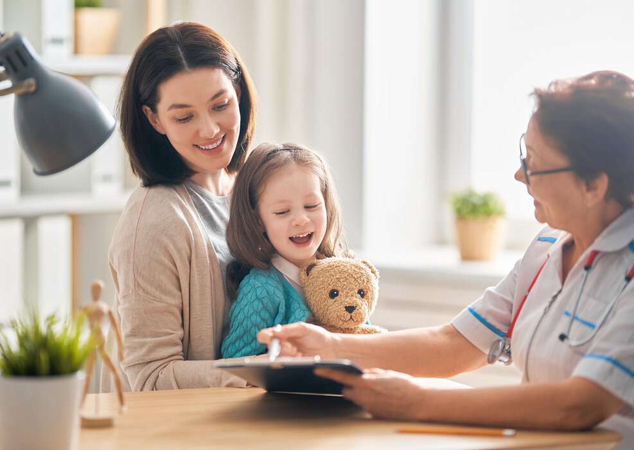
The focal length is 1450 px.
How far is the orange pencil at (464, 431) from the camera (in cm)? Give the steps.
Edge pixels: (398, 429), (516, 433)
Actual span across the line of sight ≈ 17.2 cm
Span in the image = sqrt((516 - 398)^2 + (433 - 429)^2) = 118 px
Depth = focal length * actual span / span in the image = 1450 * 17.2 / 118 = 211.4 cm
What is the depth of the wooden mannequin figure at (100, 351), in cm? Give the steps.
Edge pixels: (100, 281), (99, 428)
Actual span across the line of sight ≈ 21.3 cm
Span in the image = sqrt((100 - 99)^2 + (428 - 281)^2) = 147 px
Depth = focal length * actual span / span in the image = 1450 * 21.3 / 147 = 210.1 cm
